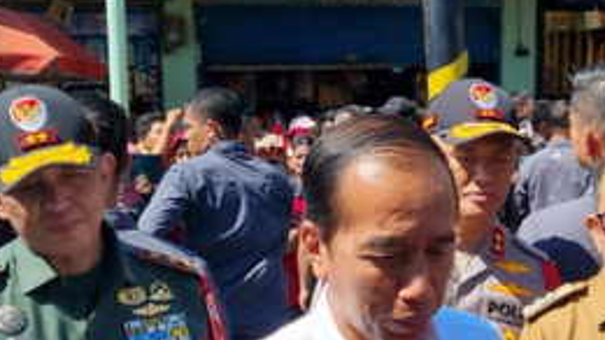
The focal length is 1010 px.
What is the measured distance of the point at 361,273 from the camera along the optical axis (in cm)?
154

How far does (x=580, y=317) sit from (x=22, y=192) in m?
1.35

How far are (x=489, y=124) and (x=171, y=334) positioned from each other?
1.30 meters

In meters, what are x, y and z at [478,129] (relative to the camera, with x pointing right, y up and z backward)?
(0.55, 0.13, -3.14)

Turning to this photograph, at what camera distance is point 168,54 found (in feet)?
40.1

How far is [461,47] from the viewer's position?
5.13 meters

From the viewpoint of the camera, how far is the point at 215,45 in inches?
490

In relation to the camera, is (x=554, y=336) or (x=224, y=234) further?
(x=224, y=234)

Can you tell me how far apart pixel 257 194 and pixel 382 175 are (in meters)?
3.53

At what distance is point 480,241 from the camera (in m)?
3.14

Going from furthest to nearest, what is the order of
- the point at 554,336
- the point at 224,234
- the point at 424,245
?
the point at 224,234
the point at 554,336
the point at 424,245

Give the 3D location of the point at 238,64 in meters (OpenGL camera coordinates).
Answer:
(-0.73, 1.25, -12.45)

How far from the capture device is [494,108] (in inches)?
131

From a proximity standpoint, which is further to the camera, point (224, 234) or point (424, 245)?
point (224, 234)

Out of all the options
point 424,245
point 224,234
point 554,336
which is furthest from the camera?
point 224,234

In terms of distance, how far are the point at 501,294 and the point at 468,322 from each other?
4.25ft

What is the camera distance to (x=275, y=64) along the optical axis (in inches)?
492

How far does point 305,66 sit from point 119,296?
405 inches

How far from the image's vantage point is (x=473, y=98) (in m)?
3.35

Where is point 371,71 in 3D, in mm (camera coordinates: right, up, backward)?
(861, 1218, -12633)

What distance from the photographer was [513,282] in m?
3.08

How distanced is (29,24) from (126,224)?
5673 mm

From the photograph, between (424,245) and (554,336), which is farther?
(554,336)
